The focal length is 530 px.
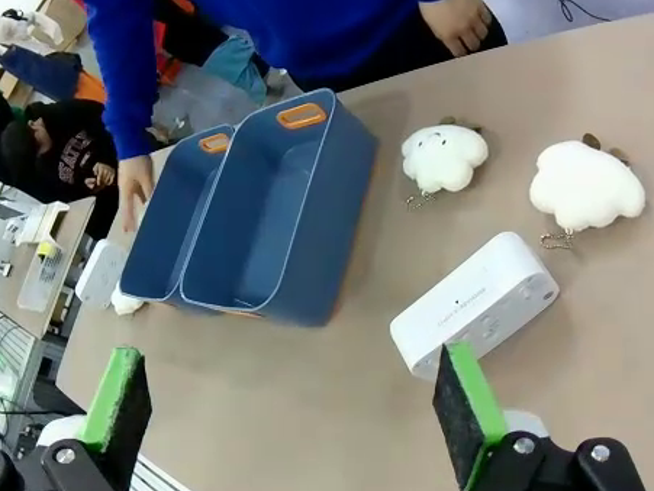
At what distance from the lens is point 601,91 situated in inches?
17.90

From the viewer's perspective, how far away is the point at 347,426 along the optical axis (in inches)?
20.22

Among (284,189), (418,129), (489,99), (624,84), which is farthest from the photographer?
(284,189)

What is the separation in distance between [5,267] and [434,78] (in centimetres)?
252.4

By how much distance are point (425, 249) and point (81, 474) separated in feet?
1.57

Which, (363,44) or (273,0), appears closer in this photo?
(273,0)

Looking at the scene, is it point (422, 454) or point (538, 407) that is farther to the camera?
point (422, 454)

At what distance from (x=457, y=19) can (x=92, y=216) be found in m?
1.74

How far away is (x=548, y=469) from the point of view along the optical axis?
93 millimetres

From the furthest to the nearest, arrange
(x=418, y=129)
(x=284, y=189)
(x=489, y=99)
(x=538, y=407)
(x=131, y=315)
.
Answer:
(x=131, y=315) → (x=284, y=189) → (x=418, y=129) → (x=489, y=99) → (x=538, y=407)

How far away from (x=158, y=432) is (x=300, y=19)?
636 millimetres

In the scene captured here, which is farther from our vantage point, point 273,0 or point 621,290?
point 273,0

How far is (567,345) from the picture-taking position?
0.40m

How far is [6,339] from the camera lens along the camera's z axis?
1948mm

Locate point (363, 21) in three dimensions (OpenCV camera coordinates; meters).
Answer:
(0.056, -0.315, 0.695)

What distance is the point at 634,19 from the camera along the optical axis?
0.45 m

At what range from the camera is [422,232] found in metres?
0.55

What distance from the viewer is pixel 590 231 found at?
1.377 feet

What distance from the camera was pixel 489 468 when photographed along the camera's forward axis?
0.298 ft

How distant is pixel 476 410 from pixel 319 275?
1.494ft

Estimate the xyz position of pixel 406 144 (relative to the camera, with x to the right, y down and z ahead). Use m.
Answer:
(0.089, -0.111, 0.567)

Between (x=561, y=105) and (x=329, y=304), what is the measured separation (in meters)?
0.33

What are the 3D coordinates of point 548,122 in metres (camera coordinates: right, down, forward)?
(0.225, -0.120, 0.488)
